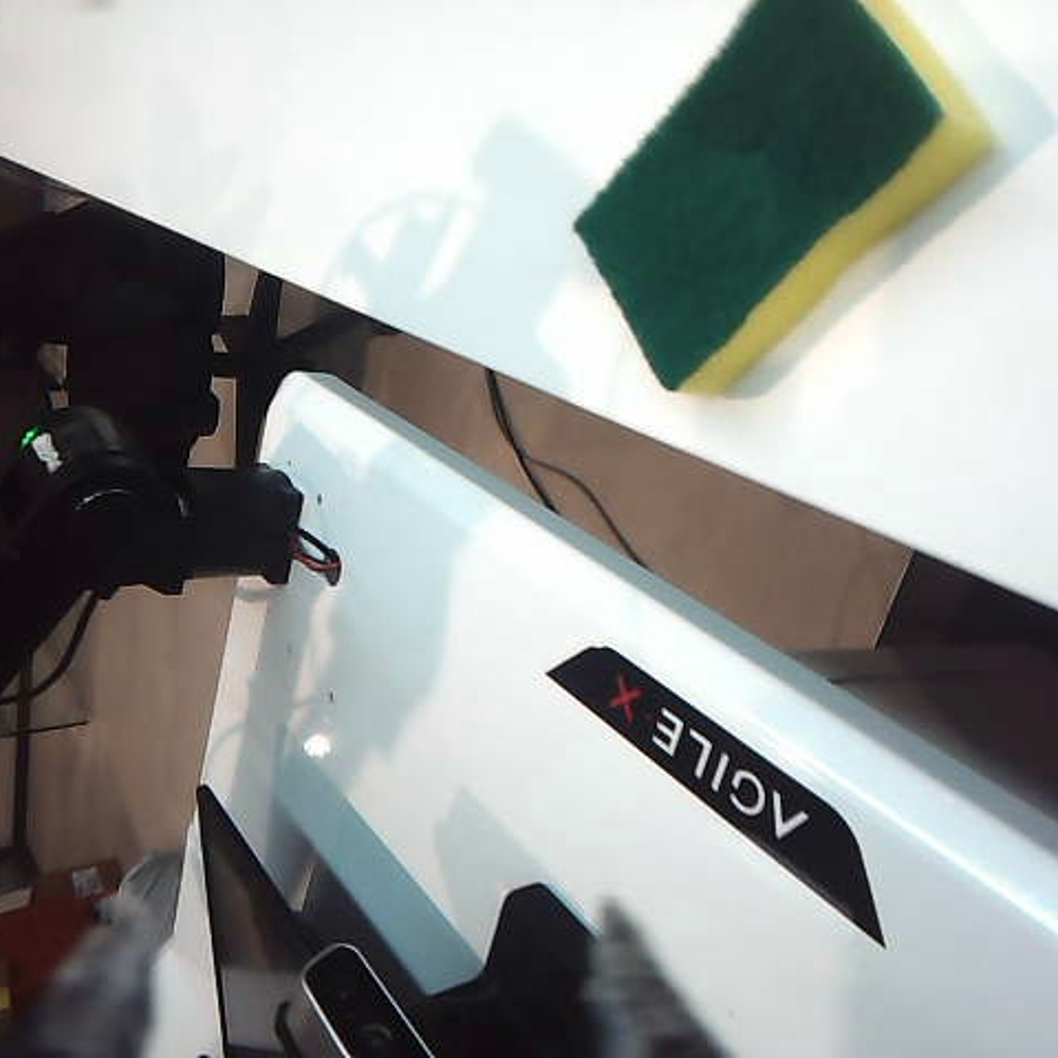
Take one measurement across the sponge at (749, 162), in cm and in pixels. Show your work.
Physical span ≈ 6.9 cm
Edges: (686, 91), (845, 268)
Span in pixels = √((845 − 686)² + (268 − 91)²) = 238 px
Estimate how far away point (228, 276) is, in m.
2.227
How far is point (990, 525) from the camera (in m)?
0.251
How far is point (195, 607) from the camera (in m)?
2.800
